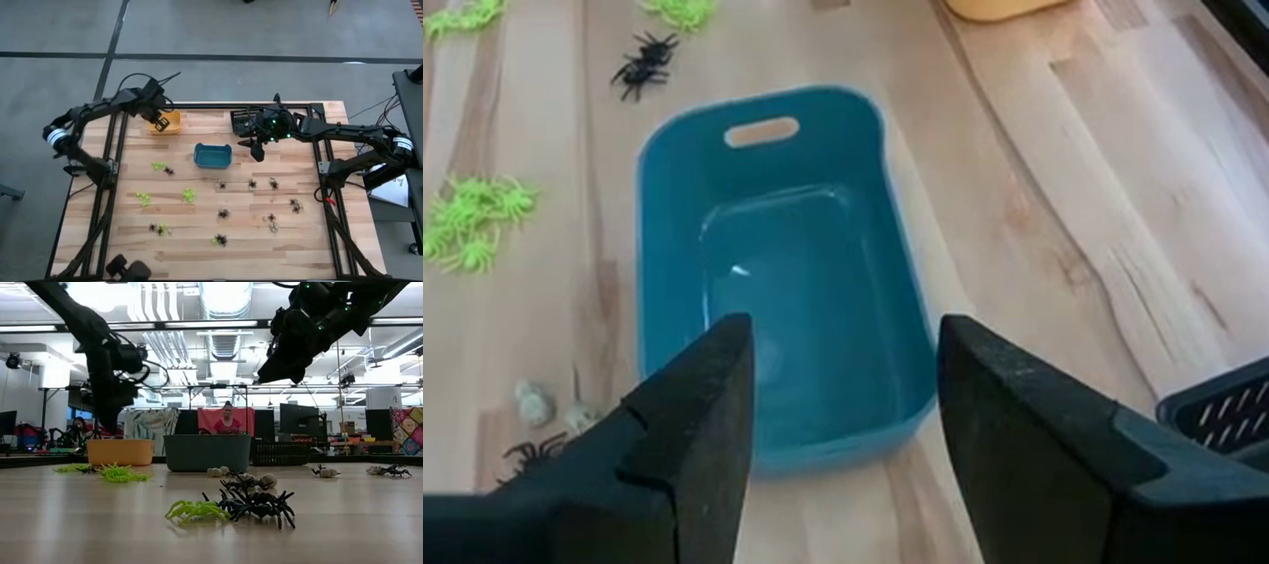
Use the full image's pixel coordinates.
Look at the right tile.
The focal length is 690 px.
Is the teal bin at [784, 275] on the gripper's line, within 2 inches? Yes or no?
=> No
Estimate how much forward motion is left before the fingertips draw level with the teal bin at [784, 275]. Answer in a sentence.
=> For the fingertips to be even with the teal bin at [784, 275], the arm must advance 7.5 inches.
